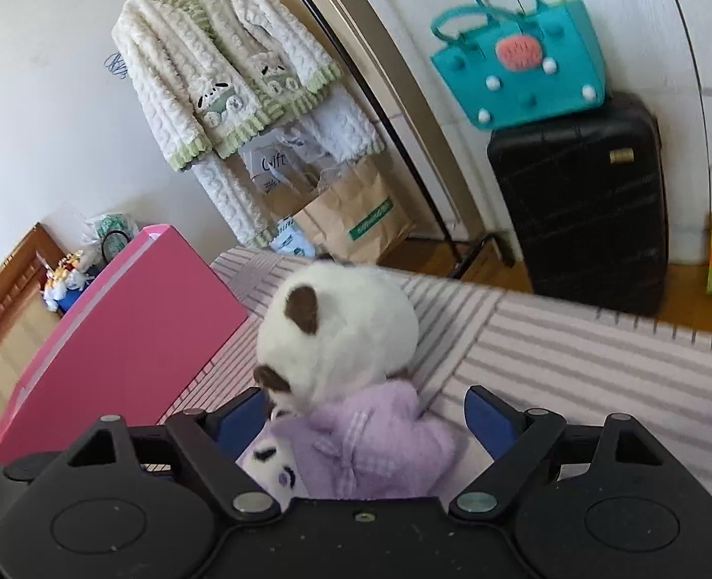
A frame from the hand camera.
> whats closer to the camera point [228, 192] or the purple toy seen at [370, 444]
The purple toy seen at [370, 444]
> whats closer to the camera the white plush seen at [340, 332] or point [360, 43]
The white plush seen at [340, 332]
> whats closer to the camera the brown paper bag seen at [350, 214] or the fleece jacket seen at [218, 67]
The fleece jacket
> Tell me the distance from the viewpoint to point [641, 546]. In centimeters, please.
3.3 cm
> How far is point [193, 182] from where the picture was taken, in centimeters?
149.0 cm
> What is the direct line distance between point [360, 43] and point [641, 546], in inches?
48.5 in
